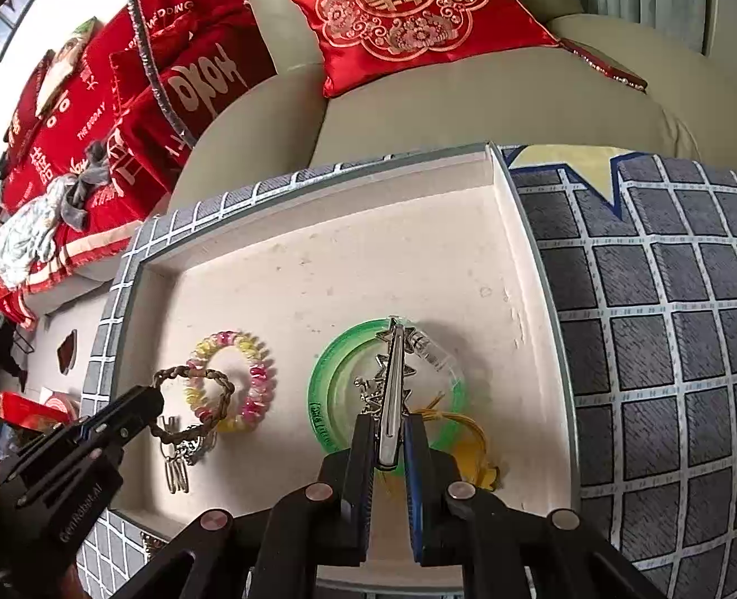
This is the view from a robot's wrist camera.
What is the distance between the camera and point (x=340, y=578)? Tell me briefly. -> The depth is 10.5 cm.
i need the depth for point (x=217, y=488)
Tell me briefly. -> About 17.2 cm from the camera.
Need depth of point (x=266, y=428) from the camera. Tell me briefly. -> Around 17.6 cm.
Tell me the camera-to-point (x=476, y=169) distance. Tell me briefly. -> Looks like 18.3 cm.
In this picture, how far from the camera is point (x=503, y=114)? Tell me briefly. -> About 34.6 cm from the camera.
